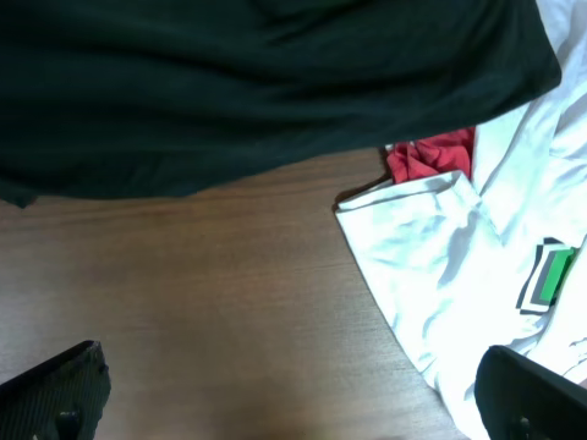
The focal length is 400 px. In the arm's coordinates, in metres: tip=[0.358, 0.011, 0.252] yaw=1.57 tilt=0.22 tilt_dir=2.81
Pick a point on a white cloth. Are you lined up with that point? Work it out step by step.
White cloth: pixel (579, 182)
Spot straight below the gripper: (272, 192)
Offset right in the image: about 0.263 m
Offset up in the image: about 0.010 m
Image right, in the arm's axes = (cos(yaw), sin(yaw)) = (cos(1.57), sin(1.57)) = (0.001, 1.000)
Image up, in the arm's axes = (-sin(yaw), cos(yaw)) = (-1.000, 0.001)
Move = offset right * image right + offset up * image up = 0.263 * (0.001, 1.000) + 0.010 * (-1.000, 0.001) = (-0.010, 0.263) m
Target = tip + move = (0.358, 0.011) + (-0.010, 0.263) = (0.348, 0.274) m
Length of the move = sqrt((-0.010)^2 + 0.263^2) = 0.263 m
Lined up (within 0.02 m)? 0.263 >= 0.02, so no
